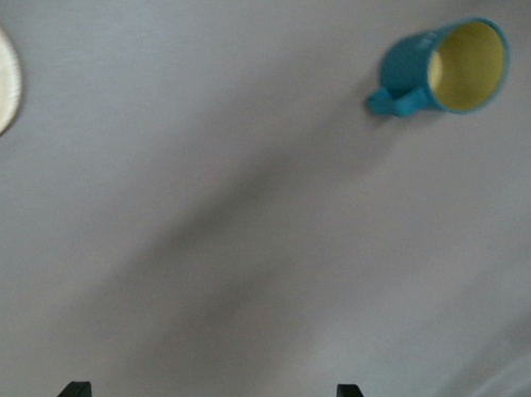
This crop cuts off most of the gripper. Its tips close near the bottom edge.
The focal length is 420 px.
What lateral correction lines the TCP up with the cup at [450, 69] (millimetres)?
Answer:
right 227 mm
Tell me whether the jaws would still fall short of the cup at [450, 69] once pushed 600 mm along their axis.
Answer:
no
